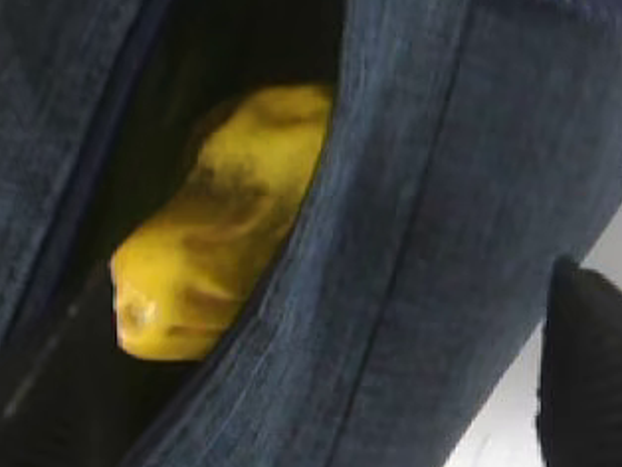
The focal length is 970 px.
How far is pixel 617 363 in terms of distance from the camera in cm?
9.6

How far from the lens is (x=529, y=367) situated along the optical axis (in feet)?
1.005

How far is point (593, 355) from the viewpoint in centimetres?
10.1

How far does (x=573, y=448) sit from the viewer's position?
0.109m

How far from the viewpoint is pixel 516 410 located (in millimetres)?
306
